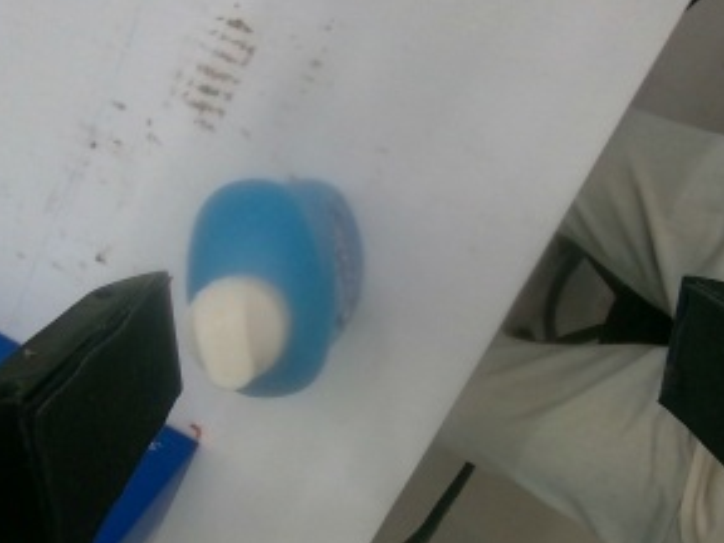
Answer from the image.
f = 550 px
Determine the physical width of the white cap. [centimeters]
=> 3.1 cm
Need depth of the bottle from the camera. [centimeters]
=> 19.1 cm
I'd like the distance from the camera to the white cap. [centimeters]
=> 16.8 cm
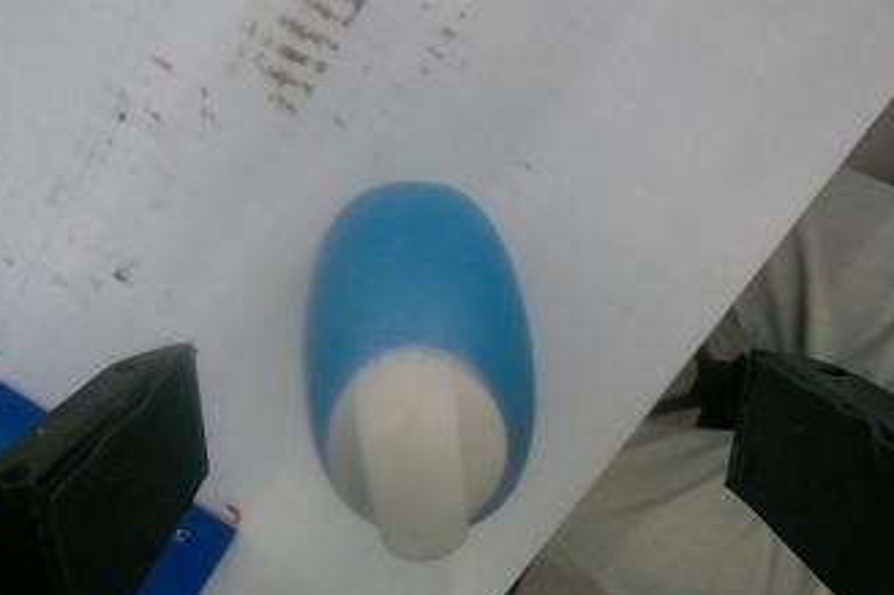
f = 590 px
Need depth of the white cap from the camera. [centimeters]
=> 9.9 cm
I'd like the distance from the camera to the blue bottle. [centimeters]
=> 10.6 cm
